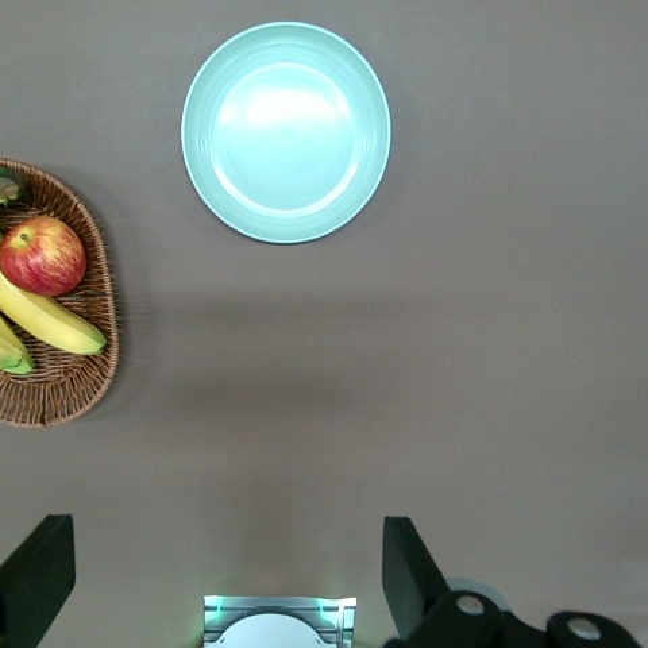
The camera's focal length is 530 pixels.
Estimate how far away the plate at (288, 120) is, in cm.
50.2
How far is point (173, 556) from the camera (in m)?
0.654
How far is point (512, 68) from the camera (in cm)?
49.6
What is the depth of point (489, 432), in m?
0.603
